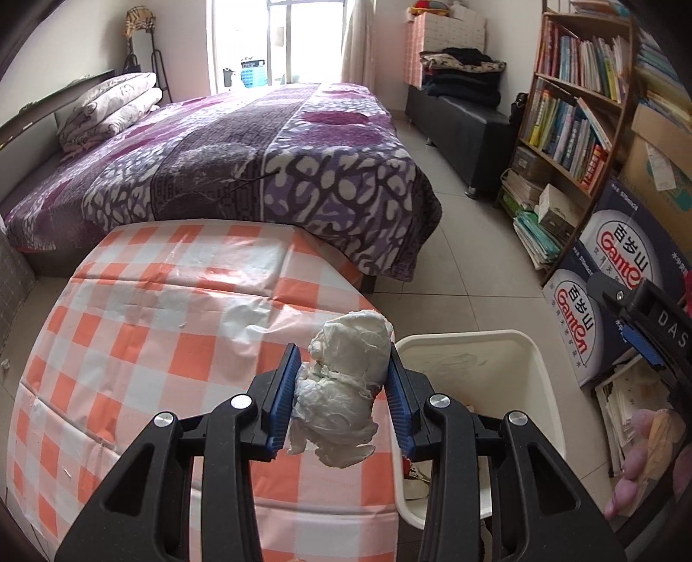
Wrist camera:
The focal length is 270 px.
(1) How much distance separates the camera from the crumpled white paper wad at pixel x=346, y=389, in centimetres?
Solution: Approximately 9.1 cm
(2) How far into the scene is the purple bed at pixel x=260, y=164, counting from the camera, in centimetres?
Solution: Approximately 42.6 cm
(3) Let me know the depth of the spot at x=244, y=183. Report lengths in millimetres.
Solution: Approximately 431 mm
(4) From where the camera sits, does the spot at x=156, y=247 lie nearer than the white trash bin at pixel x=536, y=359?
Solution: No
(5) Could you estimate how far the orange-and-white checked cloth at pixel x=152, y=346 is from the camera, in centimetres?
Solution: Approximately 26.8 cm
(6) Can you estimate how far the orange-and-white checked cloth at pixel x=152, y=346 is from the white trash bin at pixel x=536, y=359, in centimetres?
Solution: Approximately 50.0 cm
